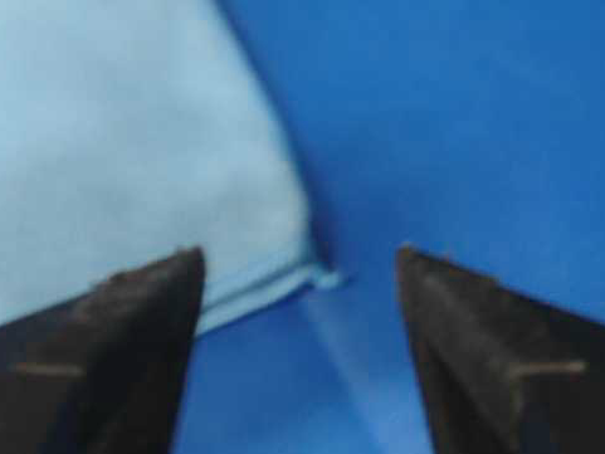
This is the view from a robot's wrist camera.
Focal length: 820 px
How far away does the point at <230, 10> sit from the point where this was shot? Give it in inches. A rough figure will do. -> 12 inches.
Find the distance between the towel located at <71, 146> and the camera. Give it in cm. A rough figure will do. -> 29 centimeters.
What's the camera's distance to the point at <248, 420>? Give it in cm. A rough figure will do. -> 25 centimeters.
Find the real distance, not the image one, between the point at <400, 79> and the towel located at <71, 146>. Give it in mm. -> 119 millimeters.
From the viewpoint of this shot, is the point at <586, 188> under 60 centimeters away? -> Yes.
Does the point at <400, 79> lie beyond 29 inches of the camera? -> No.
